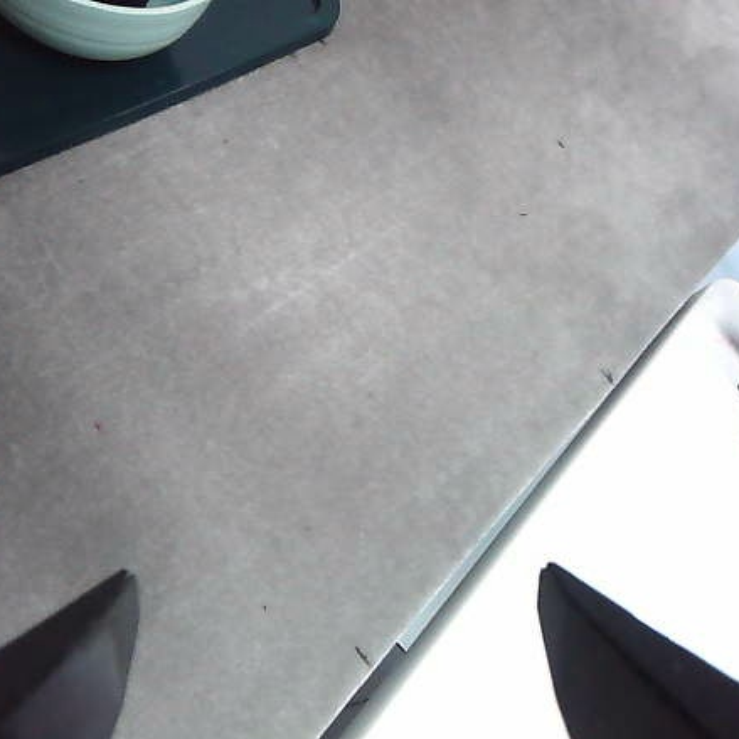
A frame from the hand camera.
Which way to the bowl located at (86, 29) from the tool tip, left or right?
Left.
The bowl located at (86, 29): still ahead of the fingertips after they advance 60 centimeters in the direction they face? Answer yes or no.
No
